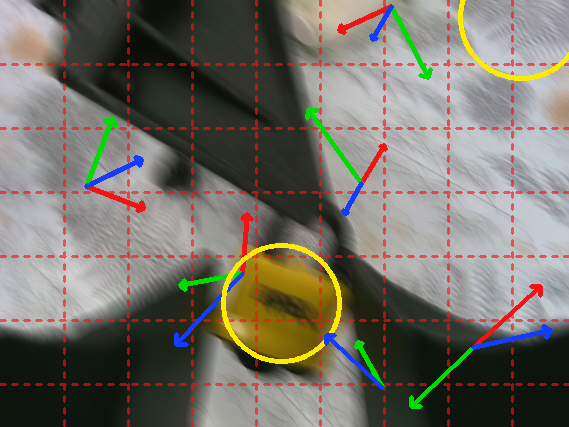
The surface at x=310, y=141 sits 11.3 cm from the camera.
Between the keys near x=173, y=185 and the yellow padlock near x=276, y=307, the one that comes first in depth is the yellow padlock.
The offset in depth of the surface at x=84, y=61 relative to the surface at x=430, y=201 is -18.9 cm.
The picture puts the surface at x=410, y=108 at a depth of 30.6 cm.
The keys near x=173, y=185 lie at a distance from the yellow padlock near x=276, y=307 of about 20.5 cm.
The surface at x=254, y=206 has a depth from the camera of 29.4 cm.
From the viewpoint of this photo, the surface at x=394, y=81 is 31.7 cm away.
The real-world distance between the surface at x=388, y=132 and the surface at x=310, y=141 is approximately 21.1 cm.
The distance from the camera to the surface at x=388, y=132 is 30.1 cm.
